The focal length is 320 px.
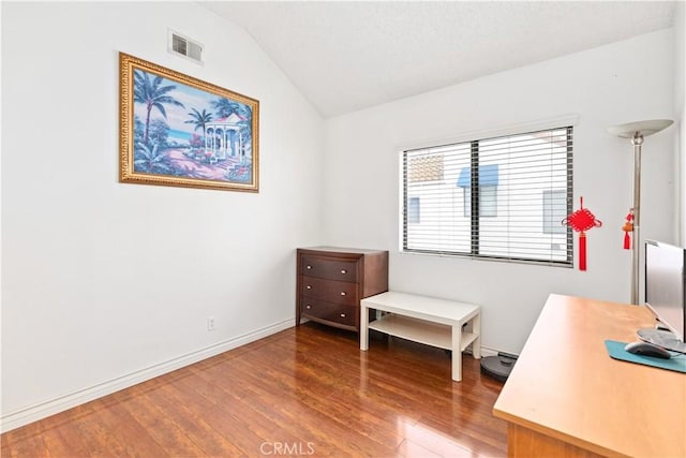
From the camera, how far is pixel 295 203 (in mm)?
3662

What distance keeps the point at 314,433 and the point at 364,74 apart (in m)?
3.03

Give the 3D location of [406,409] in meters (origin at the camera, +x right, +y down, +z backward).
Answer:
(0.41, 1.16, -2.06)

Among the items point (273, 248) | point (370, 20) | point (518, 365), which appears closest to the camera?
point (518, 365)

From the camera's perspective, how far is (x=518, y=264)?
8.68 feet

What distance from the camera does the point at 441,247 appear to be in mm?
3172

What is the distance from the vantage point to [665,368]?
111 cm

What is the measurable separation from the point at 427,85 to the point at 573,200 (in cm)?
161

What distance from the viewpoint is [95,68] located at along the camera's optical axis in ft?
7.06

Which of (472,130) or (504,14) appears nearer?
(504,14)

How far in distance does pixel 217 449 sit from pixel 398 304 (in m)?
1.72

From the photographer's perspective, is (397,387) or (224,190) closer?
(397,387)

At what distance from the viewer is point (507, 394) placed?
95cm

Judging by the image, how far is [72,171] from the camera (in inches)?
81.5

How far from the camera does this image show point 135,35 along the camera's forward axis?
2.33m

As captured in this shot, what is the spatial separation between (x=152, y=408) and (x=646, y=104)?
383 centimetres

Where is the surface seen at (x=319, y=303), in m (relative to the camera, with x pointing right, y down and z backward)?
(-0.25, 0.80, -3.44)

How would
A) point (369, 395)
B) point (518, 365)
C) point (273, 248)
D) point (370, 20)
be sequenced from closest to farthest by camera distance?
point (518, 365)
point (369, 395)
point (370, 20)
point (273, 248)

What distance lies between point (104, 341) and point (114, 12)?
230cm

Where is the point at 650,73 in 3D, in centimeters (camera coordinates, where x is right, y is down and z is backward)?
(204, -103, -212)

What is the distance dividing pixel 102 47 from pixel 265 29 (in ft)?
4.62

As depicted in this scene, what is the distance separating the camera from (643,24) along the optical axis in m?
2.08
